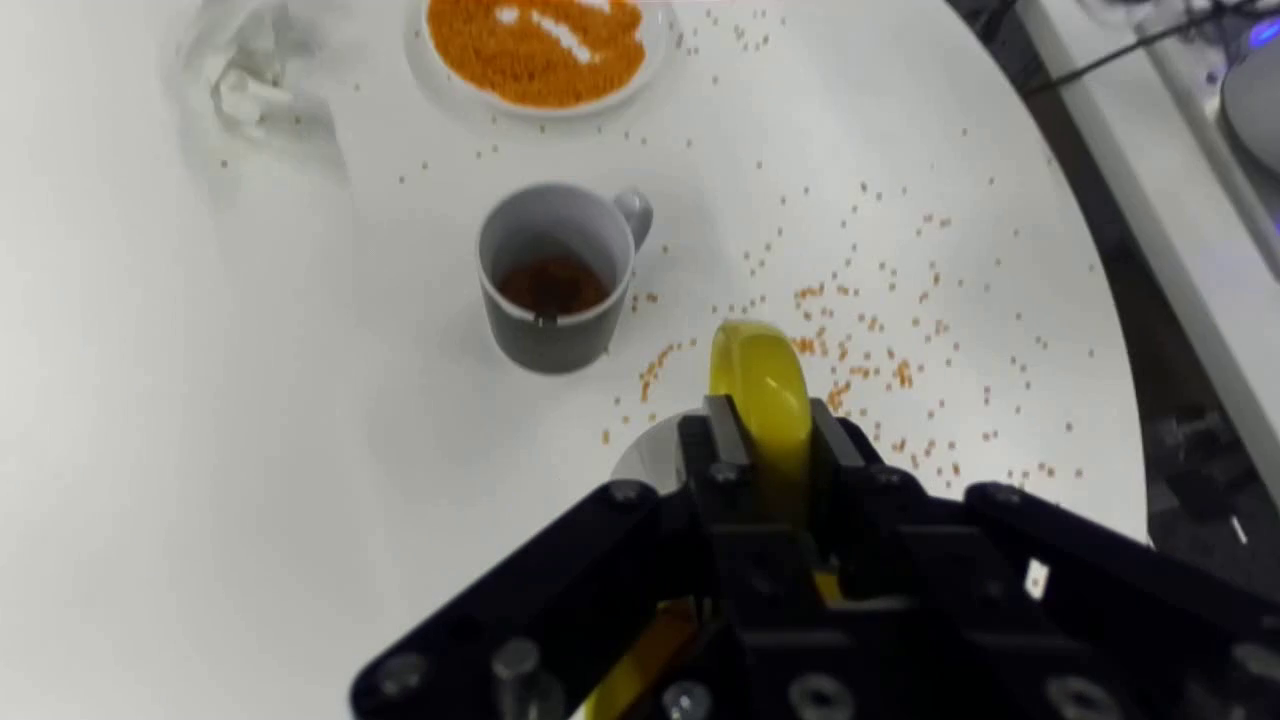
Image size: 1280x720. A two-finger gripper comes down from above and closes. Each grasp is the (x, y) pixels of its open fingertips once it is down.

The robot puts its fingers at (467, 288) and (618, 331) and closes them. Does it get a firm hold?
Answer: Yes

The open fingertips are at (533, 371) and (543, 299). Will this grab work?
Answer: Yes

